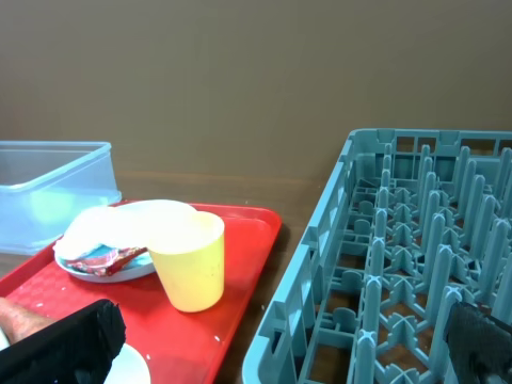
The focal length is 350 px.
| TCP lateral offset to the orange carrot at pixel column 19, row 320 | Left by 241 mm. |
| Cam-frame gripper up/down to face the orange carrot at pixel column 19, row 320 | Down. |
| measured depth of the orange carrot at pixel column 19, row 320 | 313 mm. |
